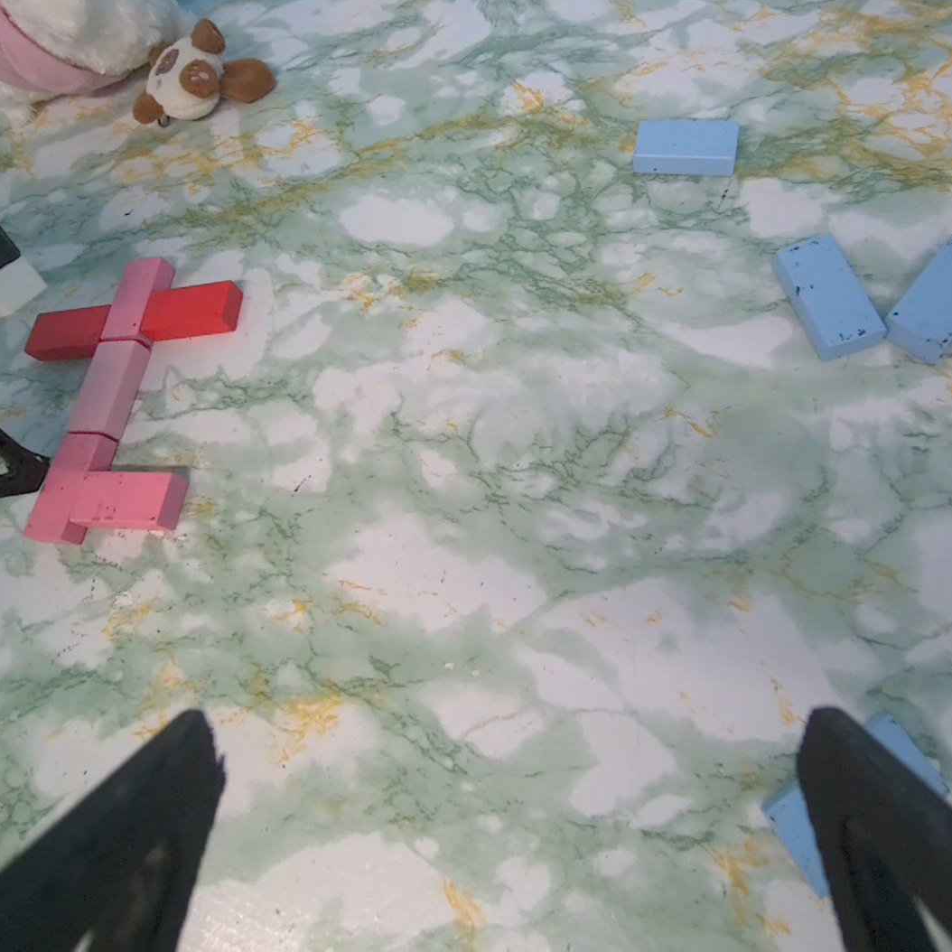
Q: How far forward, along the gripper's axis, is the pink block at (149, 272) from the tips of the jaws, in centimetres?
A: 34.5cm ahead.
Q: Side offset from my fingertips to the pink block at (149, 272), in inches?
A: 9.5in to the left, roughly.
